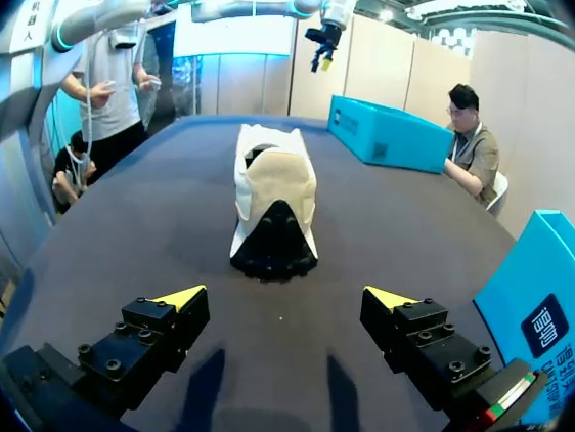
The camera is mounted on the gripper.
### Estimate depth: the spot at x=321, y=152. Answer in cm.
~54.5 cm

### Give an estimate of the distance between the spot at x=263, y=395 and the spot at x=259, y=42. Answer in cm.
~210.4 cm

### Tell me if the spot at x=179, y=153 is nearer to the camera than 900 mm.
yes

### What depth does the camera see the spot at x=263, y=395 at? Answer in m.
~0.117 m

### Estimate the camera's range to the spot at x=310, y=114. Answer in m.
~2.008 m

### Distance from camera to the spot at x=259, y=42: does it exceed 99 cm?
yes

